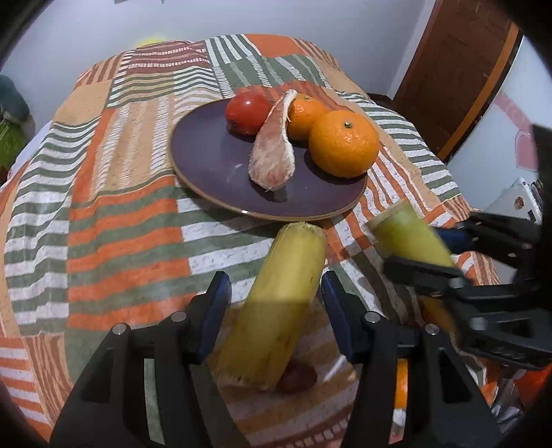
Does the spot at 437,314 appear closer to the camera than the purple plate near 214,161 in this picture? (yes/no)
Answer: Yes
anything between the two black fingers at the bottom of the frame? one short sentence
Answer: Yes, a long pale yellow-green object with a brownish end is between them.
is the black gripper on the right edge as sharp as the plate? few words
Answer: no, gripper is blurrier
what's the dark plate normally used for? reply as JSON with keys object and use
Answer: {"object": "plate", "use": "holding or serving food"}
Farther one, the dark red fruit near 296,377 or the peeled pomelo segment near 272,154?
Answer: peeled pomelo segment
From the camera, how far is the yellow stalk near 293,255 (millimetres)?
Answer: 121
